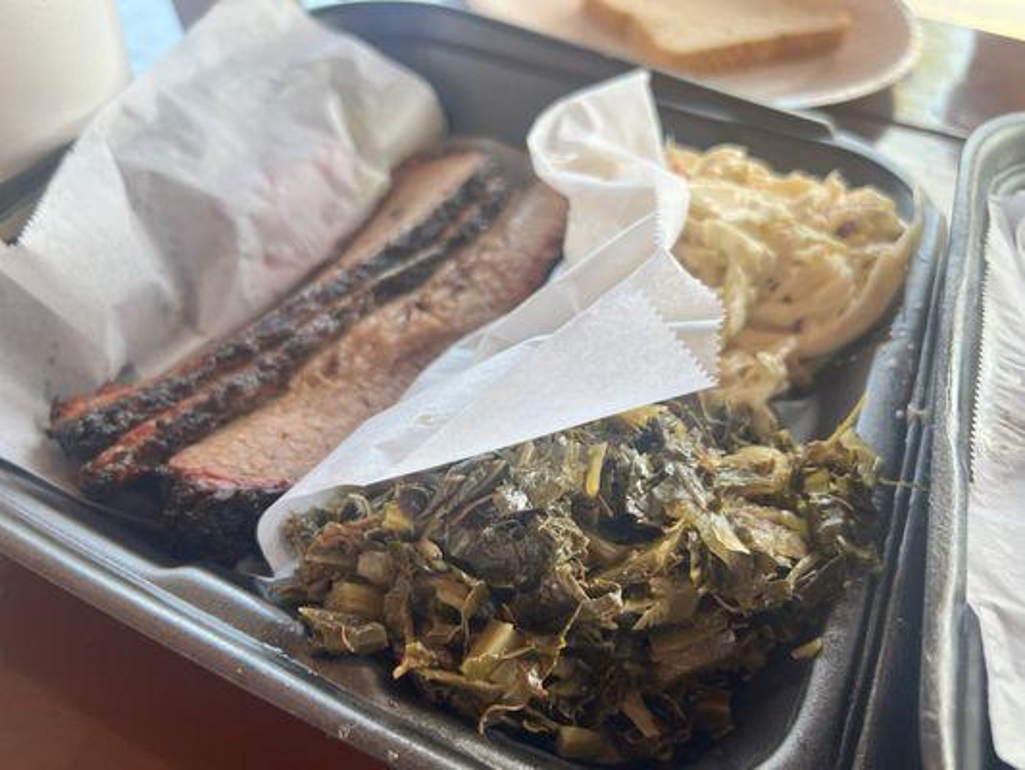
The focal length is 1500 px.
Camera-to-cooked greens at <595, 572> range? Give it in cm.
28.4

Which object, the point at <191, 636> or the white parchment paper at <562, 324>, has more distance to the camera?
white parchment paper at <562, 324>

Find the depth of the point at <433, 324>. Give it in cm.
37.0

farther from camera: the brisket slice at <327, 289> or the point at <574, 399>?
brisket slice at <327, 289>

What's the camera's distance to the smoked brisket at <318, 355>? Give it in cm.
36.1

Tell me if the point at <785, 149> is nearer to the camera than 68 centimeters.
Yes

How far off is the cooked greens at <595, 572> from the smoked brisket at <318, 355>? Give it in cm.
10.8

How distant is the point at <785, 149> from the white parchment paper at <562, 324>? Give it in cm.
10.9

